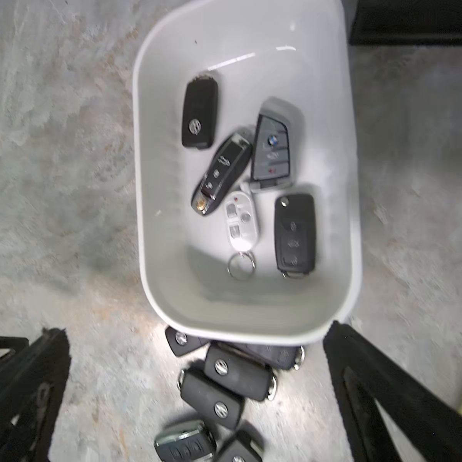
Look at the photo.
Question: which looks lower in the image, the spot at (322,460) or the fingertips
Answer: the spot at (322,460)

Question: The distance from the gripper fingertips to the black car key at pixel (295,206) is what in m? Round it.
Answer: 0.16

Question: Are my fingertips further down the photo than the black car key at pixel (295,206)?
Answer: yes

